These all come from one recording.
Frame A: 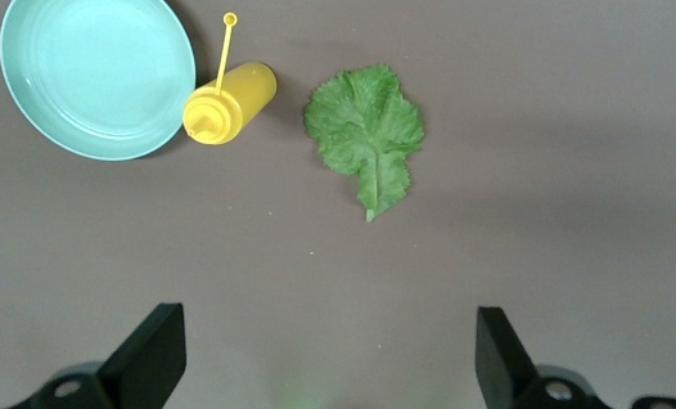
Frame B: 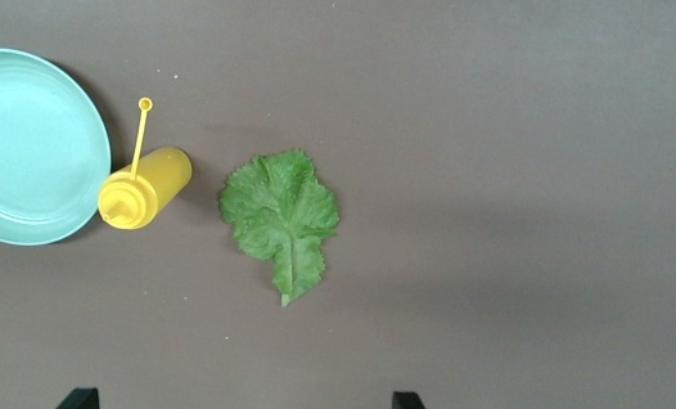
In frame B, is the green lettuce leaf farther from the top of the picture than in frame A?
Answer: yes
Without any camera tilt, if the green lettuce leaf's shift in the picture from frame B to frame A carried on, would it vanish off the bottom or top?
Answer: top
